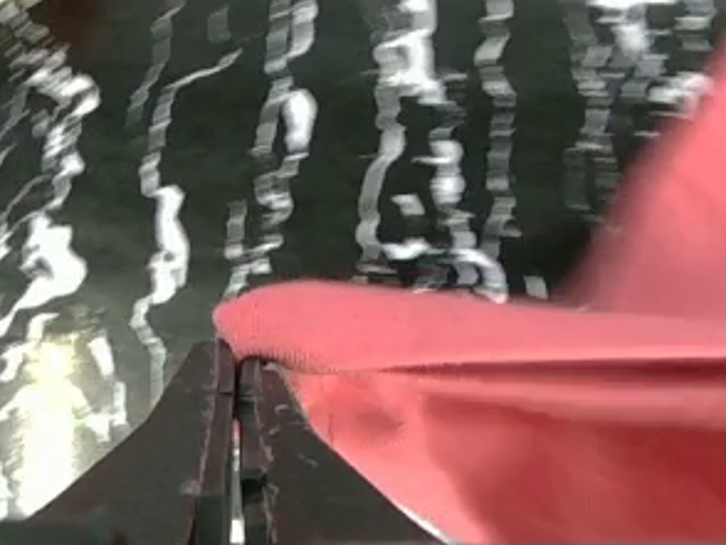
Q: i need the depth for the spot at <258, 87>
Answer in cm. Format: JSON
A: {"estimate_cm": 43.5}
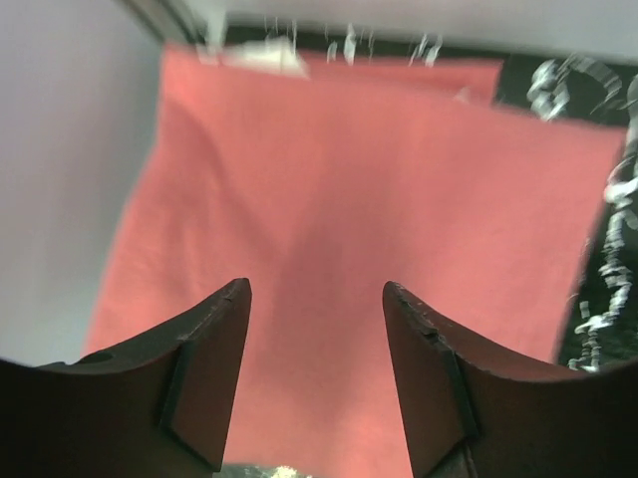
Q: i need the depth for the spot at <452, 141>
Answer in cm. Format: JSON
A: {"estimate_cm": 21.6}
